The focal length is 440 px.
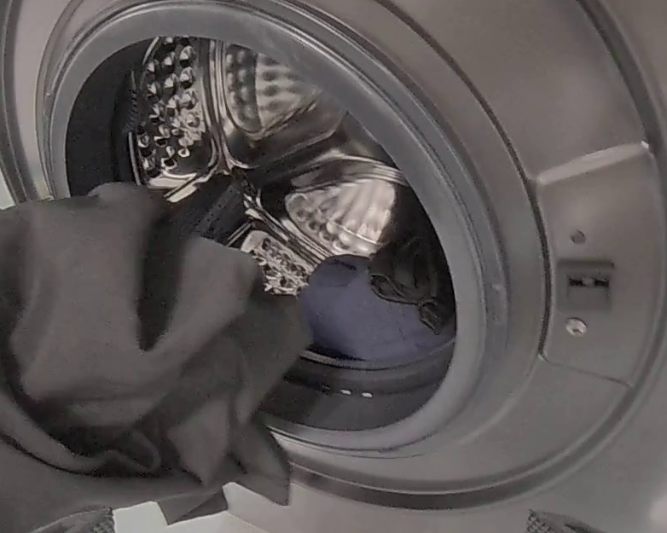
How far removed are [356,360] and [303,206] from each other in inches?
10.91

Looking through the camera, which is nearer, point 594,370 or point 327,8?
point 327,8

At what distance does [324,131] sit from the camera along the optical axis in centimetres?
50.6

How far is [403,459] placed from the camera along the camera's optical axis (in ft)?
0.949

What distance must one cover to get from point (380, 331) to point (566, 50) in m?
0.295

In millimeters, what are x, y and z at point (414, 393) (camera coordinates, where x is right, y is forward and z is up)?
(58, 306, -90)

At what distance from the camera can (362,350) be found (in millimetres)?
384

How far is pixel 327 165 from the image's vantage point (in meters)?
0.535

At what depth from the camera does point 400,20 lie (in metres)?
0.139

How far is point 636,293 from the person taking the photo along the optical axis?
14.8cm

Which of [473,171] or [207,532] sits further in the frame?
[207,532]

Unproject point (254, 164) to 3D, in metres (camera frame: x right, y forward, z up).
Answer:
(-0.106, 0.592, 0.140)

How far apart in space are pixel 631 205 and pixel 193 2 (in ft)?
0.591

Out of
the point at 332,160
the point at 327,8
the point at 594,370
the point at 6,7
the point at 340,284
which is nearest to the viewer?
the point at 327,8

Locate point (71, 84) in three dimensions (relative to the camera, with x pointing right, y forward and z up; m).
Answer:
(-0.147, 0.218, 0.105)

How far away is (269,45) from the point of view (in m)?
0.159

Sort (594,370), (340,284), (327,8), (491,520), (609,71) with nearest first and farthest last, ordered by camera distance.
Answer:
(609,71), (327,8), (594,370), (491,520), (340,284)

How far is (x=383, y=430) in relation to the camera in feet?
0.935

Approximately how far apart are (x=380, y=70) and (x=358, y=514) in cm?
37.2

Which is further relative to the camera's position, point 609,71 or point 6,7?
point 6,7

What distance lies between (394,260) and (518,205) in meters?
0.251

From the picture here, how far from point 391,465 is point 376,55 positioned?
0.881 ft

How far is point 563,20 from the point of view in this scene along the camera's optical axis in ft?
0.371
